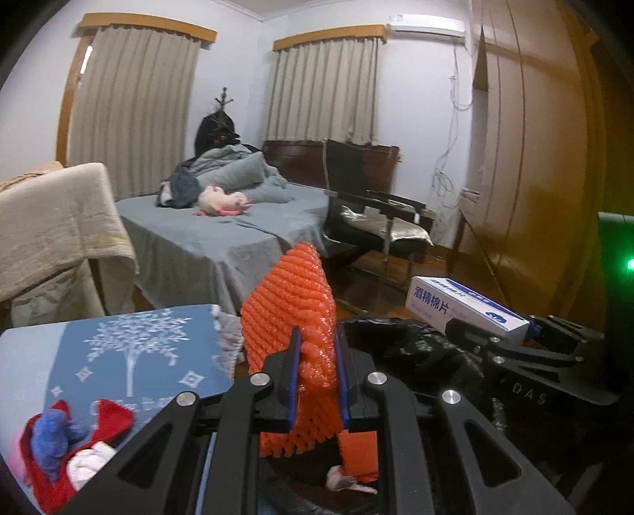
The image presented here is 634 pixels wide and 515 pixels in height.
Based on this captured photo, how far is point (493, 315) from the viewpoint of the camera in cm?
13.7

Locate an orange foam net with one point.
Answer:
(291, 313)

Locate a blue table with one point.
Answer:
[118, 357]

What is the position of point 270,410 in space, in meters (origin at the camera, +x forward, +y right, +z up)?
(0.066, -0.015, -0.044)

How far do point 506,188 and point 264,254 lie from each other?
931mm

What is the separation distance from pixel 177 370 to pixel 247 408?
0.288 metres

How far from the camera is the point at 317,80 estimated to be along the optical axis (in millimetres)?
2191

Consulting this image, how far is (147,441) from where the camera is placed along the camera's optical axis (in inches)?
1.63

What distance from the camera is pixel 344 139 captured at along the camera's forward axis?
2.344m

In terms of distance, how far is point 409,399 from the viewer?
0.064 m

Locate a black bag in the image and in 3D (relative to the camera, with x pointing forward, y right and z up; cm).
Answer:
[412, 353], at (35.4, 15.3, -13.4)

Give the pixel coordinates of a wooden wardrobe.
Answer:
(527, 178)

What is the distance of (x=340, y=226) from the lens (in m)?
1.326

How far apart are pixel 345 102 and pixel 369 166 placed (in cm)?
79.5

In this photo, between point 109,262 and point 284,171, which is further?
point 284,171

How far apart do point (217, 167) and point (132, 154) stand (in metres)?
1.301

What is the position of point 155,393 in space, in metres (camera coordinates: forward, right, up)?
(0.230, -0.208, -0.158)

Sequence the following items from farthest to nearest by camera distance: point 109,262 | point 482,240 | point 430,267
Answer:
point 430,267 > point 482,240 > point 109,262

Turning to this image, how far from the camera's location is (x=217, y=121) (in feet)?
7.865

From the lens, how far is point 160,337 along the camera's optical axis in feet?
1.054

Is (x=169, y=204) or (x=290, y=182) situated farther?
(x=290, y=182)
